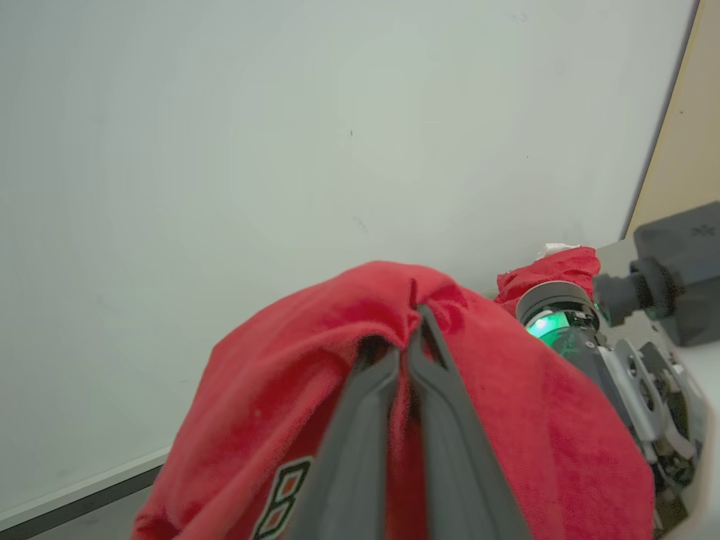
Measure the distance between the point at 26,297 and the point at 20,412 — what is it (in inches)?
6.79

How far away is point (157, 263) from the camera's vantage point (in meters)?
0.55

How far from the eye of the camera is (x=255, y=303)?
66.2 cm

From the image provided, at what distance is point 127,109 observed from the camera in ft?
1.57

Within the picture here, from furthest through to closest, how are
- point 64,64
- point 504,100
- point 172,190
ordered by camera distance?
point 504,100 → point 172,190 → point 64,64

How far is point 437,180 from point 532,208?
0.42m

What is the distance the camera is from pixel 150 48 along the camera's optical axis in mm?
471

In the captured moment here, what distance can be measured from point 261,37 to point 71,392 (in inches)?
22.74

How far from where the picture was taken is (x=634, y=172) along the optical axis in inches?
54.75

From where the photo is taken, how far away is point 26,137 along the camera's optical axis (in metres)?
0.43

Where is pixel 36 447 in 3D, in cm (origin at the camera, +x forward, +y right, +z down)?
(53.8, -47.2, 25.9)

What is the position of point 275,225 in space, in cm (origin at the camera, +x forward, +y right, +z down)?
(63.8, -14.1, -7.5)

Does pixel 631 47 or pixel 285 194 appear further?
pixel 631 47

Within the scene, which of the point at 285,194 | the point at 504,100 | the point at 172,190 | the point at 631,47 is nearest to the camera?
the point at 172,190

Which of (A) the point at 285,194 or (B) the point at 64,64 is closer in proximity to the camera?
(B) the point at 64,64

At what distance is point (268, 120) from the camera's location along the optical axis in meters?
0.58

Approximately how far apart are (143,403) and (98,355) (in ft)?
0.37

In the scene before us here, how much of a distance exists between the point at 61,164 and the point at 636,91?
5.173ft

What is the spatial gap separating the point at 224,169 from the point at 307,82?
18.9cm

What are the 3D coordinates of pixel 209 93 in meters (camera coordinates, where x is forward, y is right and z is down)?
(0.522, -0.204, -0.241)

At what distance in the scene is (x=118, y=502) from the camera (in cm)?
63.1

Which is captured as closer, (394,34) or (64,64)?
(64,64)

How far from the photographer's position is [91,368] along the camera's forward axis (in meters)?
0.55
